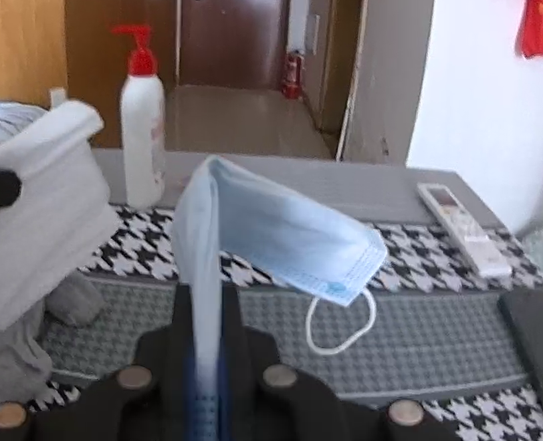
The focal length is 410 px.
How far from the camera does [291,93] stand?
11.983ft

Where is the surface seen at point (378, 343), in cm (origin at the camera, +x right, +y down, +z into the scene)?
(8.9, 9.9, 31.4)

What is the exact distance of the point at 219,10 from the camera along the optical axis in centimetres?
342.5

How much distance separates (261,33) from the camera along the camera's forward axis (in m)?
3.569

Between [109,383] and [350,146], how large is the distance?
2.192 metres

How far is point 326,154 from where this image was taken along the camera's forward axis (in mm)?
2617

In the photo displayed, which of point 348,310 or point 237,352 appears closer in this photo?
point 237,352

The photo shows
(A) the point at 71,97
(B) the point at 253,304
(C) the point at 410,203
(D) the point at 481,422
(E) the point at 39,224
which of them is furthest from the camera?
(A) the point at 71,97

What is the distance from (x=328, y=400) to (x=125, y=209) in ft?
1.333

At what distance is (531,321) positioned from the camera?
12.84 inches

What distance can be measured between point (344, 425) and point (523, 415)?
29.0 centimetres

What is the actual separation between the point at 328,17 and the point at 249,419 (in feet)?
9.891

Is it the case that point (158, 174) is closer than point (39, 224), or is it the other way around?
point (39, 224)

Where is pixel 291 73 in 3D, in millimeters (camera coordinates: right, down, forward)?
(208, -1341, 3592)

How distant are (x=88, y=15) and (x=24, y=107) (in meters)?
0.474

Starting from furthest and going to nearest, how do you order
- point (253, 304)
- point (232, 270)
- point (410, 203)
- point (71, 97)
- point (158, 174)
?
point (71, 97)
point (410, 203)
point (158, 174)
point (232, 270)
point (253, 304)

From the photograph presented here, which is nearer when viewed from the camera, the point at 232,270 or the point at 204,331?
the point at 204,331

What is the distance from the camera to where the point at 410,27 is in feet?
4.425

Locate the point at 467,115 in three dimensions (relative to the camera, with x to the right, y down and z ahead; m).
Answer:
(0.731, -0.363, 1.350)

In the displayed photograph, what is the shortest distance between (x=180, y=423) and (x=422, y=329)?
12.04 inches

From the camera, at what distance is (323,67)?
2.813 meters

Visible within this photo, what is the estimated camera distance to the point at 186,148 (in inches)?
98.44

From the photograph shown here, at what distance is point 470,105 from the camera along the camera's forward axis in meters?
1.328
